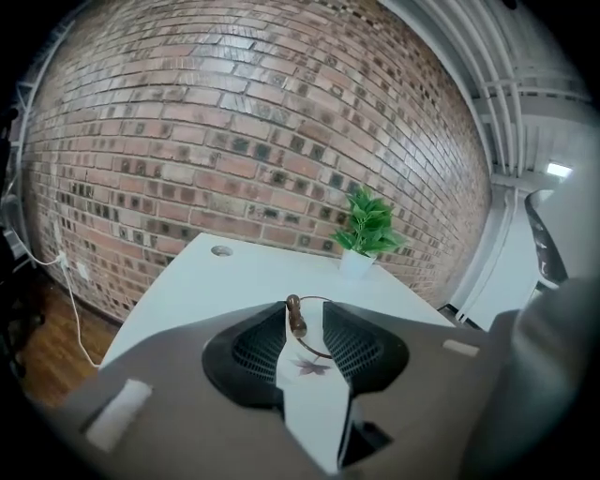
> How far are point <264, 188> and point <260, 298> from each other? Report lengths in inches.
12.1 in.
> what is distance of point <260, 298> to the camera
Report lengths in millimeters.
250 mm.
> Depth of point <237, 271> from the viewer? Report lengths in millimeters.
298 mm.
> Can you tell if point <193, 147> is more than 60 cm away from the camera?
No.
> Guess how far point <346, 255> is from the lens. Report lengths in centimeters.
41.9 cm.
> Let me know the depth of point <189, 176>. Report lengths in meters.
0.329 m.
